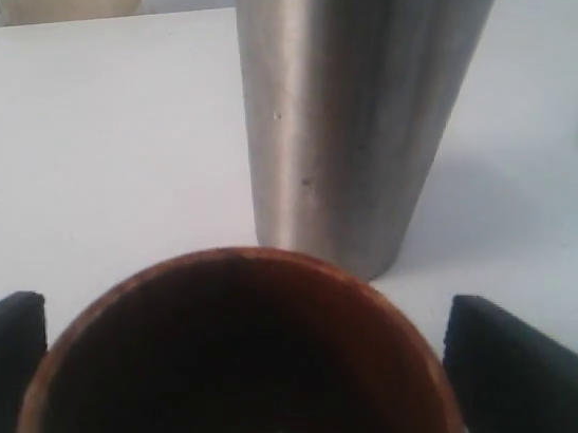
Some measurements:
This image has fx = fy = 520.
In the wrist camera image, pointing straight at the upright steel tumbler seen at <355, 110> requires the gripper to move up.
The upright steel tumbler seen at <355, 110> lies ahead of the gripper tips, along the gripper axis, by 4.2 cm.
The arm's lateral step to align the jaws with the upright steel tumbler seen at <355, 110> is 3.1 cm right.
